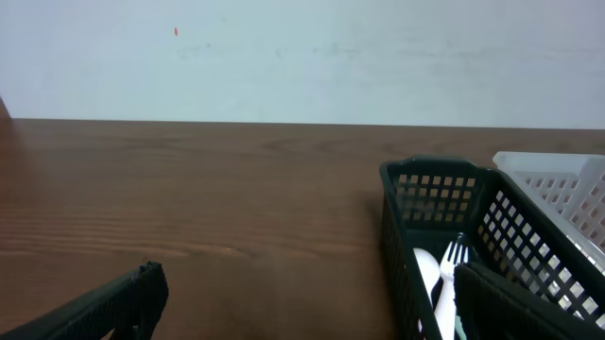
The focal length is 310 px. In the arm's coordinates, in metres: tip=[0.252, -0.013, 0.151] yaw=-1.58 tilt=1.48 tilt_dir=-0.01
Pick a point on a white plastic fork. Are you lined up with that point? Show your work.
White plastic fork: pixel (458, 254)
Spot straight below the gripper: below the picture
Gap right in the picture ~ 0.170 m
Gap up in the picture ~ 0.166 m
Picture right, in the arm's axes = (cos(yaw), sin(yaw)) = (cos(-1.58), sin(-1.58)) = (-0.009, -1.000)
Picture up, in the arm's axes = (-sin(yaw), cos(yaw)) = (1.000, -0.009)
Move = gap right * picture right + gap up * picture up = 0.170 * (-0.009, -1.000) + 0.166 * (1.000, -0.009) = (0.164, -0.171) m
New position = tip + move = (0.252, -0.013) + (0.164, -0.171) = (0.416, -0.184) m
Length of the move = sqrt(0.164**2 + (-0.171)**2) = 0.237 m
Lined up (within 0.02 m)? 0.237 >= 0.02, so no
